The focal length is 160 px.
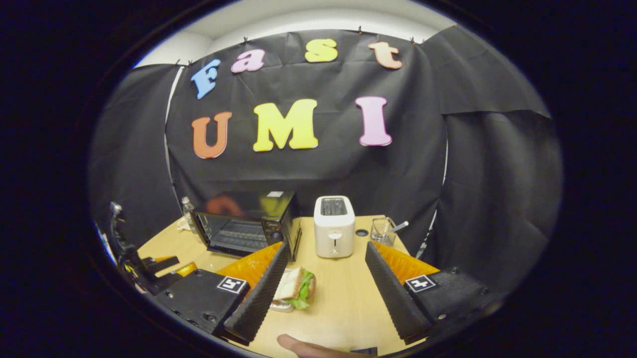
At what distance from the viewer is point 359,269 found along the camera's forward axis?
1.312ft

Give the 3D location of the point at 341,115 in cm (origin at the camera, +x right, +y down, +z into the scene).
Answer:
(10.4, -37.5, 71.3)

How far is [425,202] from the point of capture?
30.45 inches

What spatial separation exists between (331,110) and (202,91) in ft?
2.817

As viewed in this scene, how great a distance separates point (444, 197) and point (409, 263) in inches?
35.30

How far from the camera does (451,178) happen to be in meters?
0.648

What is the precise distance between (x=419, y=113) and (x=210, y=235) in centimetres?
115.2

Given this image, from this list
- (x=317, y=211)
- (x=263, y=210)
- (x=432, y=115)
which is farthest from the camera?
(x=432, y=115)

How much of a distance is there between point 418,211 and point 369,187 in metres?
0.366

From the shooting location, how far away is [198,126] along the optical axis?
0.701m

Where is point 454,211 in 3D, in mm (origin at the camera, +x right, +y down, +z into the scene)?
(722, 172, 611)

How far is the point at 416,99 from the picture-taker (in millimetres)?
641

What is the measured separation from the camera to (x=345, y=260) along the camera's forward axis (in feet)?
1.468

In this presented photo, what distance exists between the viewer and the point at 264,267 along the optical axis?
9.5cm

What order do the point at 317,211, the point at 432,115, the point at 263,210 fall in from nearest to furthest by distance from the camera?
the point at 263,210 < the point at 317,211 < the point at 432,115

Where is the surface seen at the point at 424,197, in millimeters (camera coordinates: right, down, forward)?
(598, 97, 767)

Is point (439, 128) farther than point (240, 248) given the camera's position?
Yes

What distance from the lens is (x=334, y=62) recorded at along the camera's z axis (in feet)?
2.078

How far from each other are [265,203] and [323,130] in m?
0.489

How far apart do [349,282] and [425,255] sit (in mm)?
841

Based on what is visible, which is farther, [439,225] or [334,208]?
[439,225]

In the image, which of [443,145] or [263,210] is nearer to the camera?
[263,210]

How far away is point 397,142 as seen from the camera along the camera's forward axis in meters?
0.717
